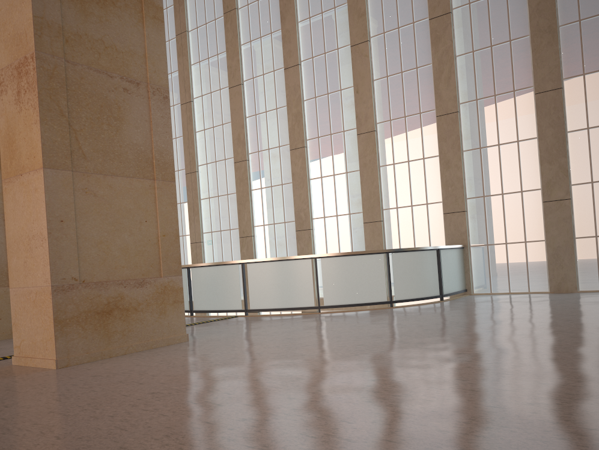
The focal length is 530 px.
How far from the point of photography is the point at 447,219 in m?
19.1

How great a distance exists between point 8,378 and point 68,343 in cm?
110

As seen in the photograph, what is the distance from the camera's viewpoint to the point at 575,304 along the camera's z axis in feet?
44.1

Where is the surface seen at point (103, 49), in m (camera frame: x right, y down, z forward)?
(-3.87, -3.46, 10.73)

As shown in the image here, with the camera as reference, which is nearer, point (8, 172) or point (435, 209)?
point (8, 172)

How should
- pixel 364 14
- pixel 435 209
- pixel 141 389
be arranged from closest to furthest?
pixel 141 389 < pixel 435 209 < pixel 364 14

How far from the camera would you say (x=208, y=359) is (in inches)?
355

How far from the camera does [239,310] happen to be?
54.7 ft

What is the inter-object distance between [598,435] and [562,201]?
14329 millimetres

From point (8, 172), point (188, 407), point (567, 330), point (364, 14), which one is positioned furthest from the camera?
point (364, 14)

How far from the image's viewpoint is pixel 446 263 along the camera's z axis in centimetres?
1730

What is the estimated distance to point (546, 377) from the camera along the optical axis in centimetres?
610

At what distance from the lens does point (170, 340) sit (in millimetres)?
11181

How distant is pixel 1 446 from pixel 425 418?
4.02m

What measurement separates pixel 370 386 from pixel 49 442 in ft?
11.5

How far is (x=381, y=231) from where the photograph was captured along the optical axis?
2058 centimetres

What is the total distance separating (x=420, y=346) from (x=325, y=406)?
374cm

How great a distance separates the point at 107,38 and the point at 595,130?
1416 cm

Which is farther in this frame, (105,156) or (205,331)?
(205,331)

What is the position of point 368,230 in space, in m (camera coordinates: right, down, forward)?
(2.71, 0.23, 20.92)

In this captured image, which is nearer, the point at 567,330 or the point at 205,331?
the point at 567,330

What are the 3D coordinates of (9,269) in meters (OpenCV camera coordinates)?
(-5.53, 0.85, 10.07)

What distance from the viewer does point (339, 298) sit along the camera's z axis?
51.9 ft
